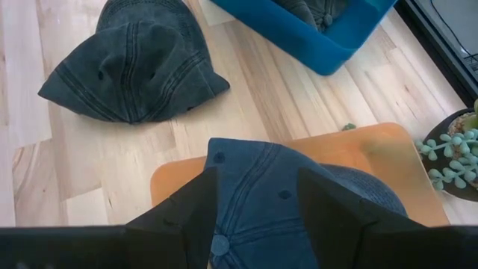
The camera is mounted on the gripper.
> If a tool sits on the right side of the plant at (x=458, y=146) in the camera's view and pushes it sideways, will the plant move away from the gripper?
no
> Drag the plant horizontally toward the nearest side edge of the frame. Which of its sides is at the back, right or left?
left
